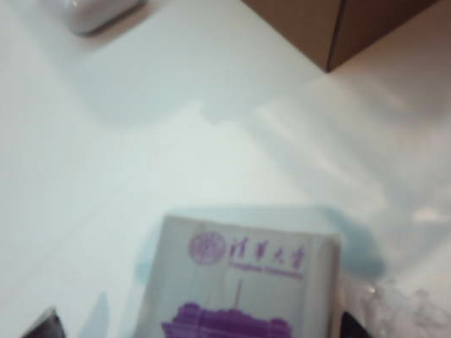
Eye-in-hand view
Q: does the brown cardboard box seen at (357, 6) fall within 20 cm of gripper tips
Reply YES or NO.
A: YES
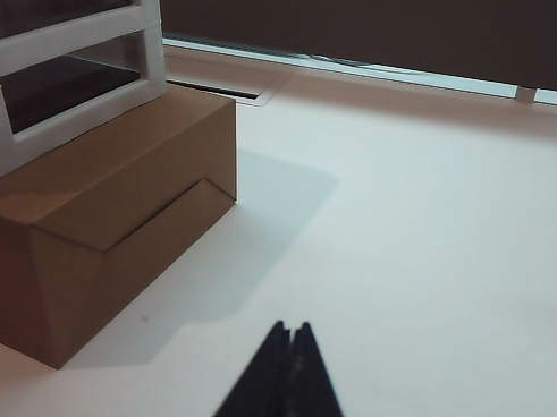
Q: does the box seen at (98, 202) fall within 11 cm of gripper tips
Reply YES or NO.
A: NO
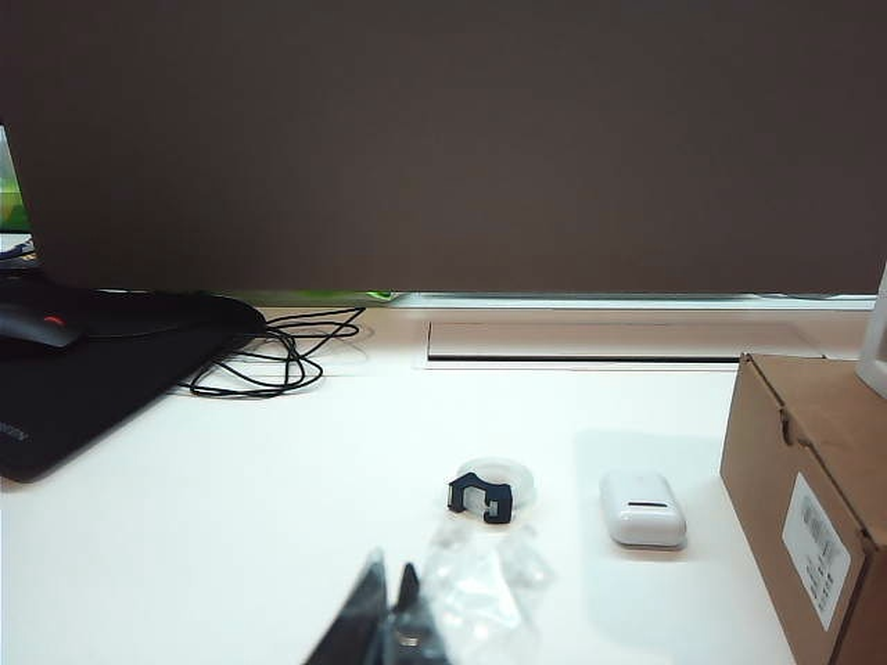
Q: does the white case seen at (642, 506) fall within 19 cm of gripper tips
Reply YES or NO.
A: NO
